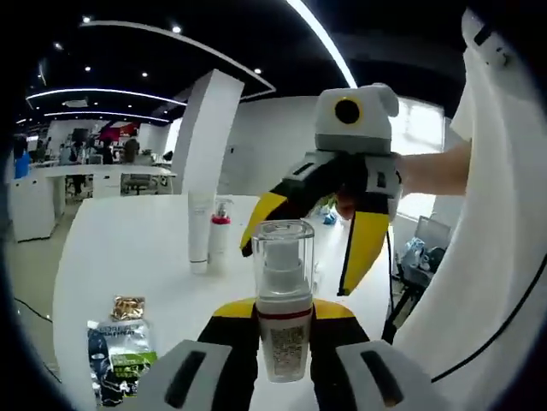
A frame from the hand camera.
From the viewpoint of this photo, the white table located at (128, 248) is 33.8 cm away.
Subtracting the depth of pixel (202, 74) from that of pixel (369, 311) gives -209.2 cm.
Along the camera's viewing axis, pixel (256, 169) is 325.8 cm out.
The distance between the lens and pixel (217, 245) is 37.5 cm.
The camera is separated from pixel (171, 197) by 91.1 cm.
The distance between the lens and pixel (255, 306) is 9.6 cm.
